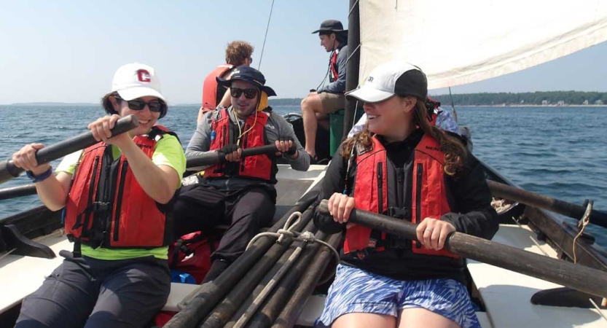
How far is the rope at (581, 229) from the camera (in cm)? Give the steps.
Edge pixels: (591, 200), (572, 260)
True span ≈ 34.7 cm
Apparent span = sqrt((591 - 572)^2 + (260 - 200)^2) = 63 px
Focal length ≈ 460 px
Distance from the camera = focal length * true span / apparent span = 460 * 34.7 / 63 = 253.4 cm
